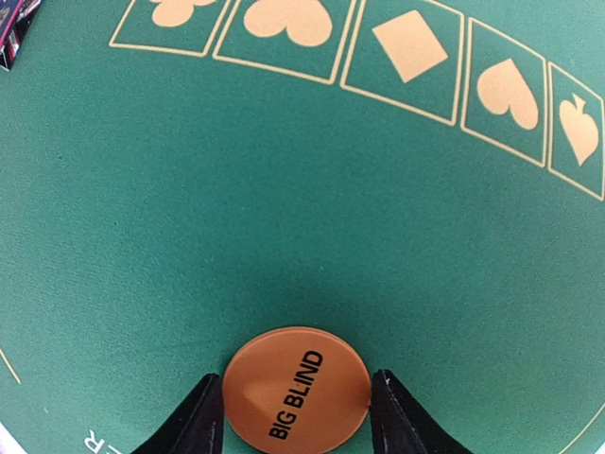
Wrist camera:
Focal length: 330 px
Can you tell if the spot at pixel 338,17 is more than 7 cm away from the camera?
Yes
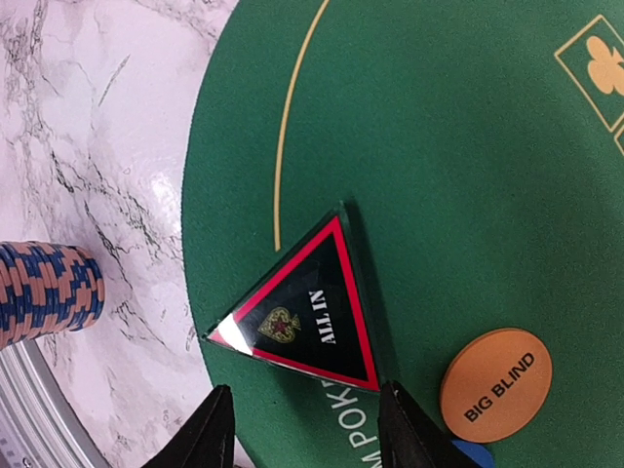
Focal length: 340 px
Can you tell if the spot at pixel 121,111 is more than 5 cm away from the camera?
Yes
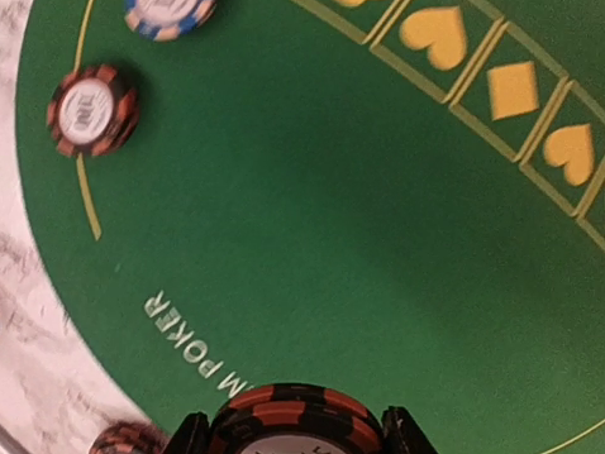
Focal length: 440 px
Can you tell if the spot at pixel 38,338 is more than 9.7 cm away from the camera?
Yes
